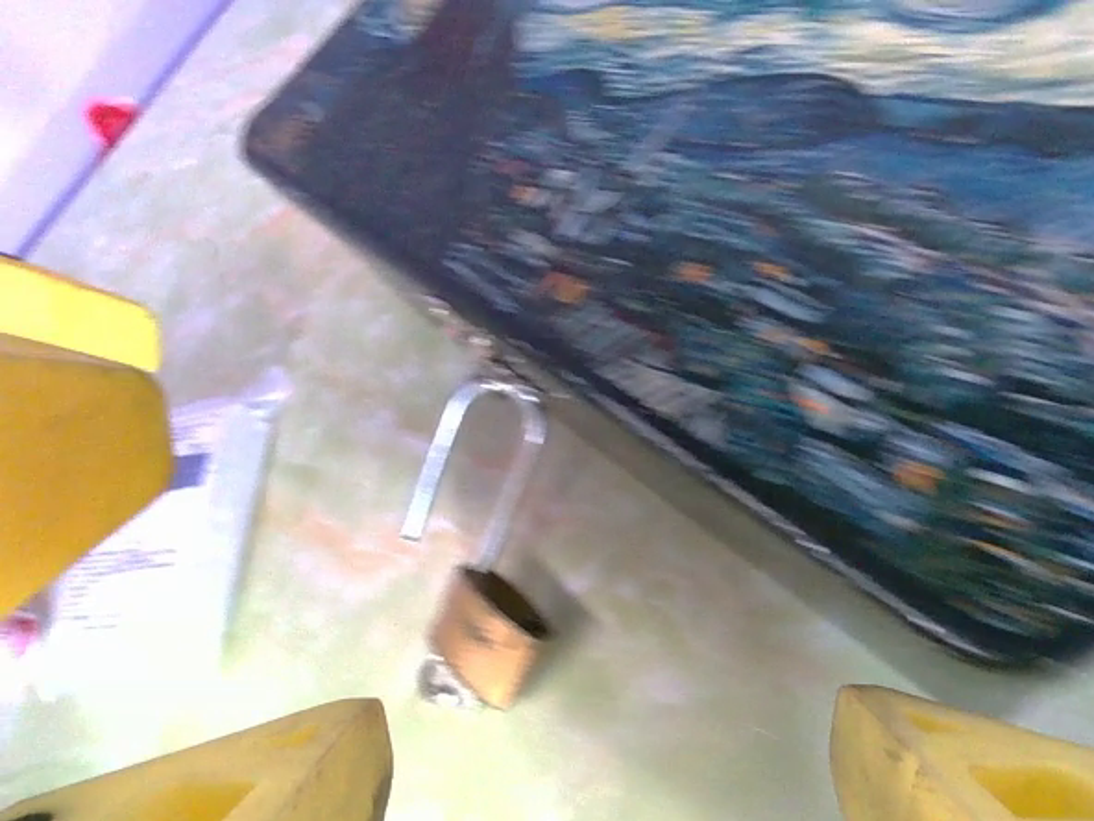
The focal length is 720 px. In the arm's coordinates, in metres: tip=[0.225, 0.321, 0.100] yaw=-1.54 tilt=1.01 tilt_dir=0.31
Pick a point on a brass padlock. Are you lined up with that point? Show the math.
Brass padlock: at (486, 638)
Spot straight below the gripper: (766, 776)
Gap right in the picture ≈ -0.062 m
Gap up in the picture ≈ 0.033 m
Picture right, in the arm's axes = (cos(yaw), sin(yaw)) = (cos(-1.54), sin(-1.54)) = (0.031, -1.000)
Picture up, in the arm's axes = (-sin(yaw), cos(yaw)) = (1.000, 0.031)
Move = gap right × picture right + gap up × picture up = -0.062 × (0.031, -1.000) + 0.033 × (1.000, 0.031) = (0.031, 0.063) m
Goal = tip + move = (0.225, 0.321) + (0.031, 0.063) = (0.256, 0.384) m
Distance to move = √(0.031² + 0.063²) = 0.070 m
Lined up (within 0.02 m)? 0.070 ≥ 0.02, so no
